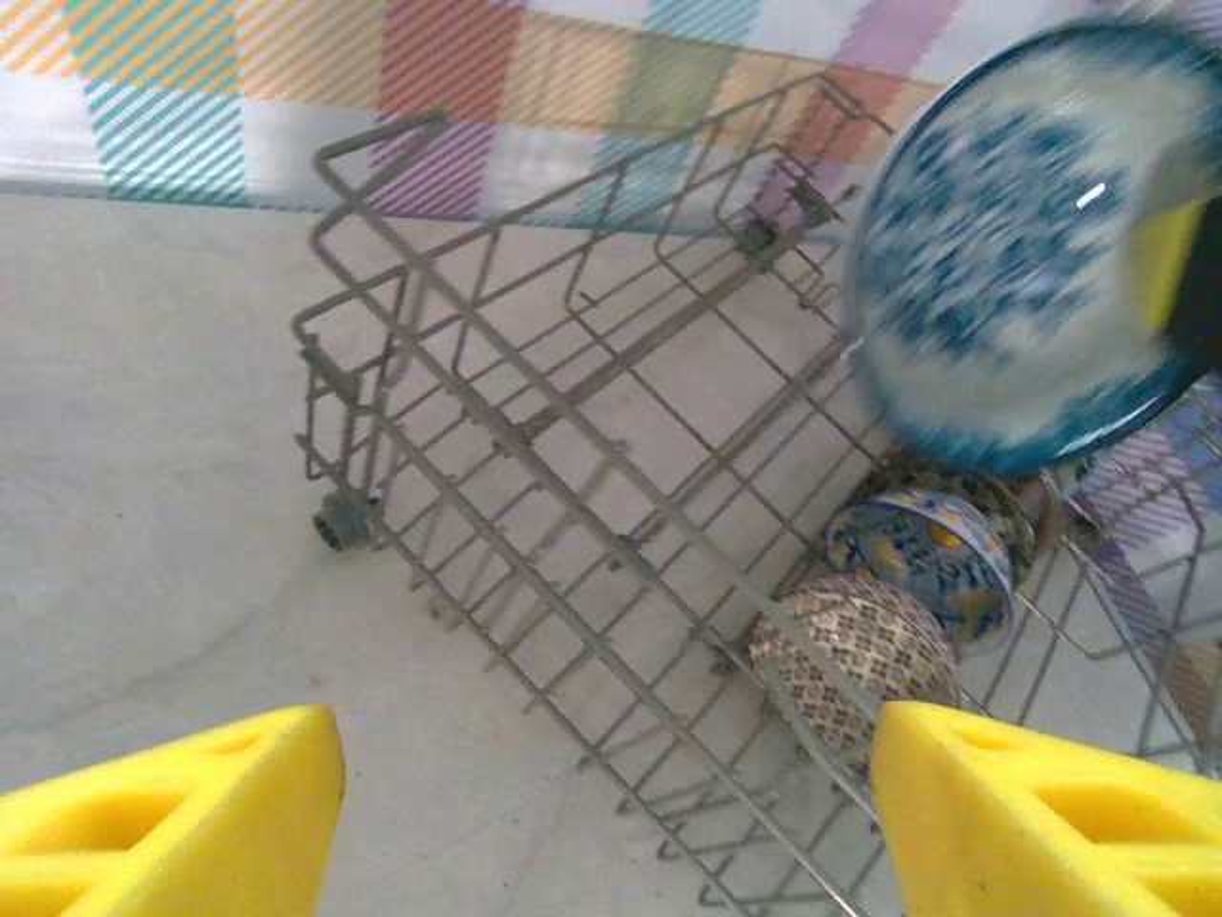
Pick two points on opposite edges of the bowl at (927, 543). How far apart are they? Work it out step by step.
True size ≈ 6.1 cm
Edge pixels: (910, 591), (969, 504)
Apparent size = sqrt((969 - 910)^2 + (591 - 504)^2) = 105 px
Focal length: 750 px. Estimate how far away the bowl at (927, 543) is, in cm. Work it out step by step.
Depth = focal length * true size / apparent size = 750 * 6.1 / 105 = 43.6 cm
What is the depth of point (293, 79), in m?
0.488
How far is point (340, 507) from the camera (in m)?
0.407
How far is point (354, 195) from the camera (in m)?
0.255
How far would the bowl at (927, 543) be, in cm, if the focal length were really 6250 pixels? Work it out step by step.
Depth = focal length * true size / apparent size = 6250 * 6.1 / 105 = 363.1 cm
